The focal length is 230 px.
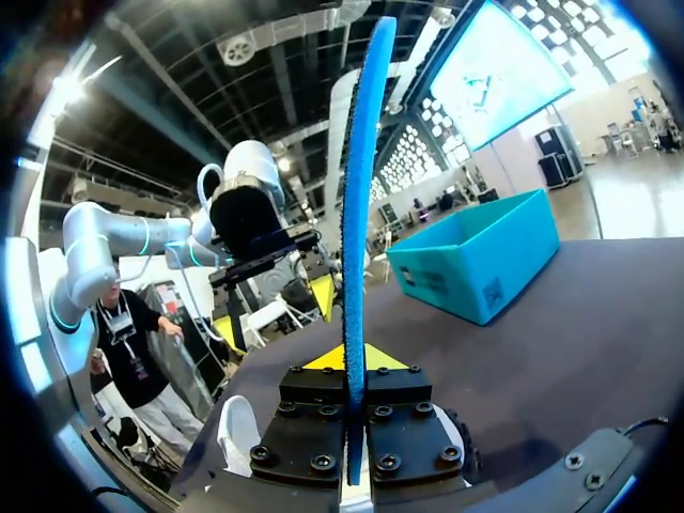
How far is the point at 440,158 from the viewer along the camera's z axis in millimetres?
6283

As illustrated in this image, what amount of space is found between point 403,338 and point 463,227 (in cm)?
45.5

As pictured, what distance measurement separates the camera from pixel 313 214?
738.8 centimetres

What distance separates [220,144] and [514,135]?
736.6 centimetres

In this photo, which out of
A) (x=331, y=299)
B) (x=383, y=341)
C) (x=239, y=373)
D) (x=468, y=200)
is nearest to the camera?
(x=331, y=299)

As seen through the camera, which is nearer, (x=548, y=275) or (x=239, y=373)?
(x=548, y=275)

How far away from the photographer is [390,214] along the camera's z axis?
7.079m

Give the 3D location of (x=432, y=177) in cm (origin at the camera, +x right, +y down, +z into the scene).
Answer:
(243.3, -275.0, 664.1)

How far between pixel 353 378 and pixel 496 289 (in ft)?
1.082

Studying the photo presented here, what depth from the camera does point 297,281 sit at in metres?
2.663

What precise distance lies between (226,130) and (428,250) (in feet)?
20.237

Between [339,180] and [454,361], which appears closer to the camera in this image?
[454,361]

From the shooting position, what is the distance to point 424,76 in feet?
15.547

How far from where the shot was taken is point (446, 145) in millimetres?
5945

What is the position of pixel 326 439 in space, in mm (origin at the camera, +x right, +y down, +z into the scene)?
(-9, 53, 52)

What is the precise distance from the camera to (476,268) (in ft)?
0.998

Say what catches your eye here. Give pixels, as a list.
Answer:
- insole (358,204)

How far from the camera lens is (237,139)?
4.791 metres
